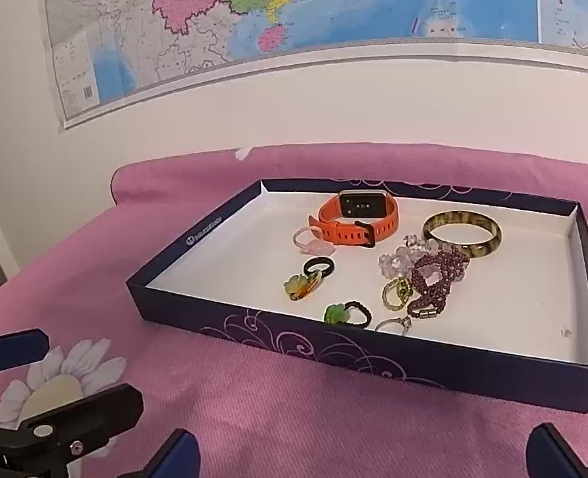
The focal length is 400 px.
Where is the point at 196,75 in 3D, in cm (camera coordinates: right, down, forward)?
(-13.3, -22.0, 49.4)

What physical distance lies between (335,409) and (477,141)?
0.306m

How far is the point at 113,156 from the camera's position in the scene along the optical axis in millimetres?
656

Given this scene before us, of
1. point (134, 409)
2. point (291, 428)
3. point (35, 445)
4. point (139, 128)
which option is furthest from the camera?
point (139, 128)

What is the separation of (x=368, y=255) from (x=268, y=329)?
11.2cm

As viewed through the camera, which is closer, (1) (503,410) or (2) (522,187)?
(1) (503,410)

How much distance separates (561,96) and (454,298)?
23.9 centimetres

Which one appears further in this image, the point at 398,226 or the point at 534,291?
the point at 398,226

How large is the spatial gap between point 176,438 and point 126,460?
0.111 metres

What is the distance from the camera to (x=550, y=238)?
10.74 inches

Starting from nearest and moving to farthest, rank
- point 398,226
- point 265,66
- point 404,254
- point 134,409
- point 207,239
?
point 134,409 → point 404,254 → point 398,226 → point 207,239 → point 265,66

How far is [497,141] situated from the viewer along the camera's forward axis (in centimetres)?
35.3

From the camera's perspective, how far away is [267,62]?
1.446 feet

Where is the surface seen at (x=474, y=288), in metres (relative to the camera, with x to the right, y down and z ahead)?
(0.115, 0.029, 0.238)

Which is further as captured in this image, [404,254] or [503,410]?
[404,254]

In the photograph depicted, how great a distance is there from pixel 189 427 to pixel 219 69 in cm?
42.5

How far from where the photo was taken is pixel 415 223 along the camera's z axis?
32.2 centimetres

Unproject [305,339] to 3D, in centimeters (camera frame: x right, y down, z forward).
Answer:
(0.5, 5.2, 20.4)

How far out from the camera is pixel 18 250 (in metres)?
1.138

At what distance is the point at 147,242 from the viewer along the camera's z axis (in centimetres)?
41.8

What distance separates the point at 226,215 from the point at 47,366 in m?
0.203

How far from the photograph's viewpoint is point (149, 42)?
50.5 cm

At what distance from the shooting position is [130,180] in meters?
0.600
